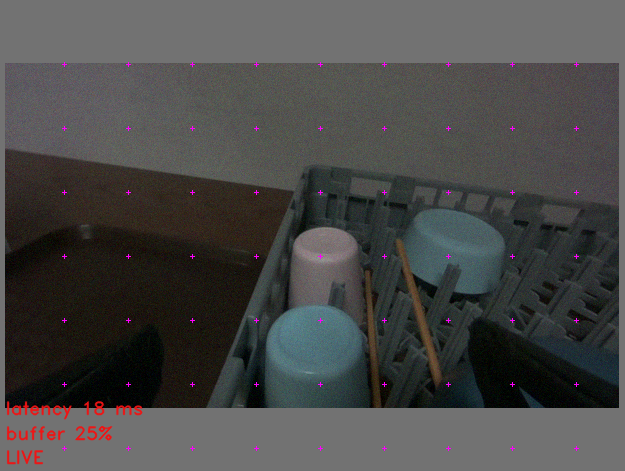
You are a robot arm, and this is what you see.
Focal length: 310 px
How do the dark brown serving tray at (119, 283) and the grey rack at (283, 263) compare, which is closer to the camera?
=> the grey rack
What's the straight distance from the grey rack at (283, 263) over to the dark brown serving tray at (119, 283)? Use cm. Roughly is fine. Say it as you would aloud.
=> twenty-one centimetres
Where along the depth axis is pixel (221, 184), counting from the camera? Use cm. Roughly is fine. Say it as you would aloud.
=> sixty-two centimetres
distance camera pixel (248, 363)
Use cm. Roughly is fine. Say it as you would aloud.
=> eighteen centimetres
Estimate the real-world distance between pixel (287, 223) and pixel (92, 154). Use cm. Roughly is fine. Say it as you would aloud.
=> fifty-nine centimetres
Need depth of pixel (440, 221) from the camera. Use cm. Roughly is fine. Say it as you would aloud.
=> thirty-six centimetres
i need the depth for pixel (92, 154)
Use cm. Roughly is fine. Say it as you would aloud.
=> sixty-six centimetres
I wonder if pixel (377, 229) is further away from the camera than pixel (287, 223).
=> yes
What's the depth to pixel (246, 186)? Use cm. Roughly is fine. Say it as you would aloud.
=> sixty-three centimetres
